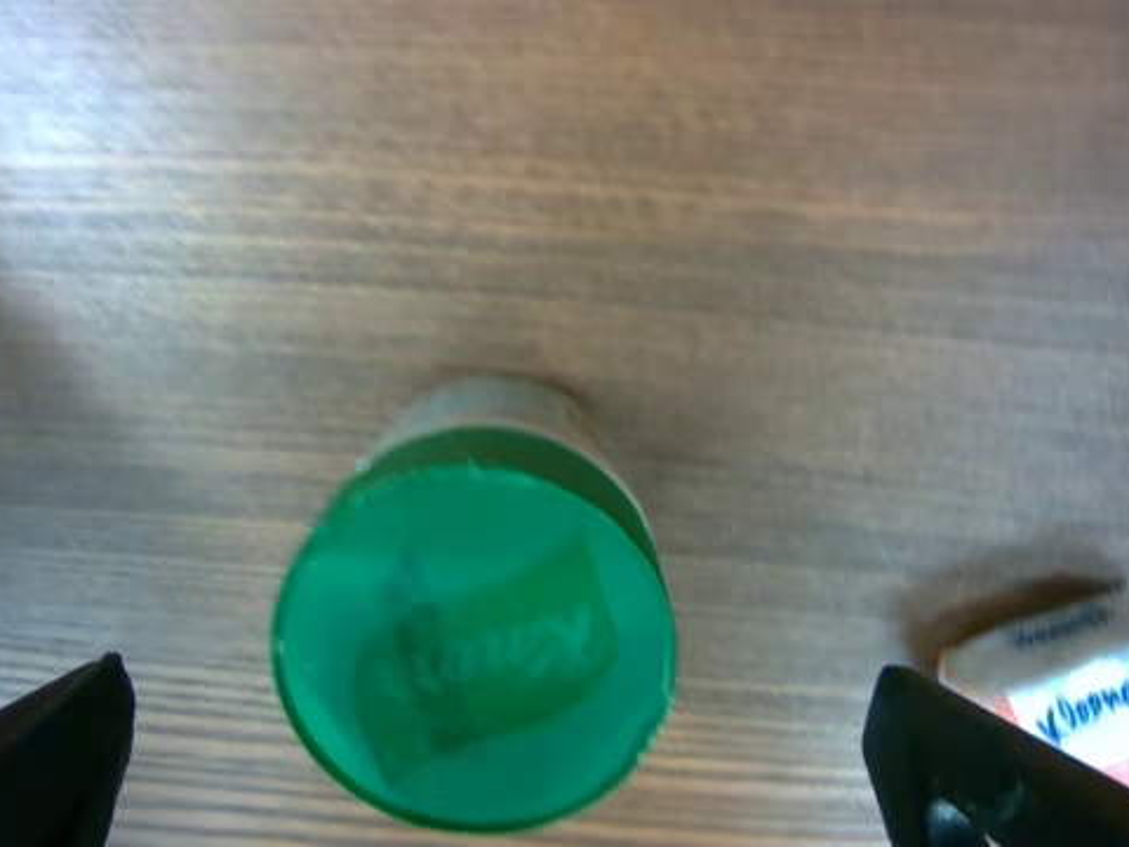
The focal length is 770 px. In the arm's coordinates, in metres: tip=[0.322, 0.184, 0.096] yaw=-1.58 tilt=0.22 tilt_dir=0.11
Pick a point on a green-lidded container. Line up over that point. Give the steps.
Green-lidded container: pixel (476, 643)
Going straight down, the gripper lands at: (500, 639)
Error right in the image ≈ -0.004 m
Error up in the image ≈ -0.001 m
Image right, in the arm's axes = (cos(yaw), sin(yaw)) = (cos(-1.58), sin(-1.58)) = (-0.009, -1.000)
Image up, in the arm's axes = (-sin(yaw), cos(yaw)) = (1.000, -0.009)
Move = error right × image right + error up × image up = -0.004 × (-0.009, -1.000) + (-0.001) × (1.000, -0.009) = (-0.001, 0.004) m
Goal = tip + move = (0.322, 0.184) + (-0.001, 0.004) = (0.321, 0.188) m
Distance to move = √((-0.001)² + 0.004²) = 0.004 m
Lined up already (within 0.02 m)? 0.004 < 0.02, so yes
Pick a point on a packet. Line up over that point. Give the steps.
Packet: pixel (1099, 671)
Going straight down, the gripper lands at: (500, 639)
Error right in the image ≈ 0.141 m
Error up in the image ≈ -0.042 m
Image right, in the arm's axes = (cos(yaw), sin(yaw)) = (cos(-1.58), sin(-1.58)) = (-0.009, -1.000)
Image up, in the arm's axes = (-sin(yaw), cos(yaw)) = (1.000, -0.009)
Move = error right × image right + error up × image up = 0.141 × (-0.009, -1.000) + (-0.042) × (1.000, -0.009) = (-0.043, -0.141) m
Goal = tip + move = (0.322, 0.184) + (-0.043, -0.141) = (0.279, 0.043) m
Distance to move = √((-0.043)² + (-0.141)²) = 0.147 m
Lined up already (within 0.02 m)? 0.147 ≥ 0.02, so no
